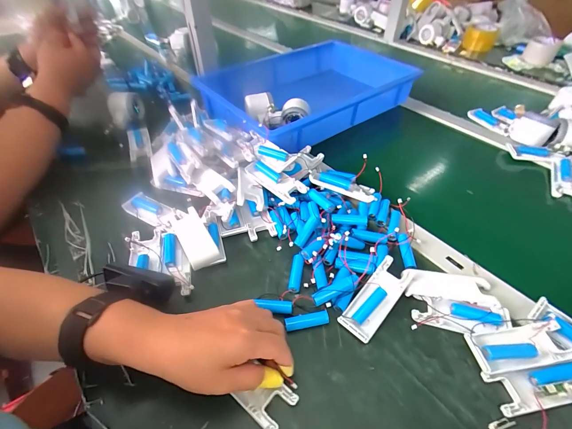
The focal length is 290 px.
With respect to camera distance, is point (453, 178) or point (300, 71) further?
point (300, 71)

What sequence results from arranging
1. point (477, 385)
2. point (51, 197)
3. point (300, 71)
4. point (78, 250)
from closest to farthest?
point (477, 385) < point (78, 250) < point (51, 197) < point (300, 71)

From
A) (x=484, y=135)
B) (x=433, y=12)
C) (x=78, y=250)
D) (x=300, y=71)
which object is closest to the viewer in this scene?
(x=78, y=250)

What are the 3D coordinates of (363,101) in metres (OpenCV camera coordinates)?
(0.147, -0.214, 0.555)

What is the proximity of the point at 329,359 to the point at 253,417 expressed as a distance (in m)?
0.093

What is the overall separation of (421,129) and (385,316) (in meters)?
0.480

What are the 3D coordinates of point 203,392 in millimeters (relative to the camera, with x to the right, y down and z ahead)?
(-70, 151, 248)

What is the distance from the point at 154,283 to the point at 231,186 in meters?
0.186

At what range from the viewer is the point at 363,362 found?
0.312 m

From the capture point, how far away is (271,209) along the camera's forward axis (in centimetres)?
44.7

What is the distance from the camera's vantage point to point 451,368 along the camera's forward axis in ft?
1.015

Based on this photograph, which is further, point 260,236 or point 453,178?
point 453,178

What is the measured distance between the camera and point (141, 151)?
56.0cm

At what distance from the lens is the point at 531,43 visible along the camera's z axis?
2.825 ft

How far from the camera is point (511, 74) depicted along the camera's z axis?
0.808 metres

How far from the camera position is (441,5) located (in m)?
0.986

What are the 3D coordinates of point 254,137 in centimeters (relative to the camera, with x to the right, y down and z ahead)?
(-5.3, -12.9, 49.3)

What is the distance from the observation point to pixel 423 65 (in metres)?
1.012

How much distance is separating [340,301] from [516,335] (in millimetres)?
187

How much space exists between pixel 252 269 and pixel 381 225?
0.646ft

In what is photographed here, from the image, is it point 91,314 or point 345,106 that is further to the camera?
point 345,106

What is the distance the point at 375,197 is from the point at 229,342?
30.7 cm

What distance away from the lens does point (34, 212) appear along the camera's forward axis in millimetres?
459
